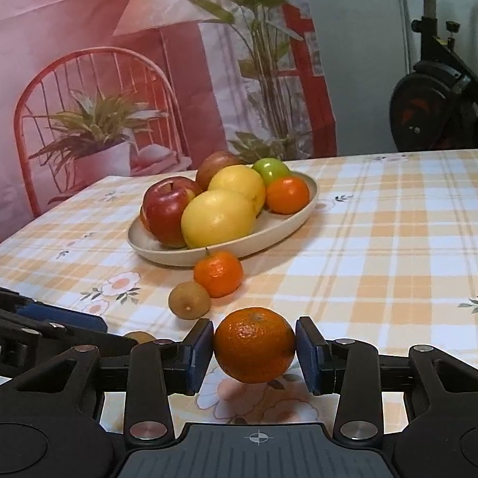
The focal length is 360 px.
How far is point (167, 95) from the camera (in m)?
0.821
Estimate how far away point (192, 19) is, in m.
0.779
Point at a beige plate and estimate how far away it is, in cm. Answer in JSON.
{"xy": [283, 225], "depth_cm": 27.7}
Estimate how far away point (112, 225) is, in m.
0.458
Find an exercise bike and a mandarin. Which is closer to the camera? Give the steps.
Exercise bike: pixel (442, 106), depth ≈ 109.4 cm
Mandarin: pixel (253, 342), depth ≈ 12.9 cm
Comparison: 12.9 < 109.4
Answer: mandarin
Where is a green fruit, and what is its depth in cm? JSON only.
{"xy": [272, 169], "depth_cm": 36.1}
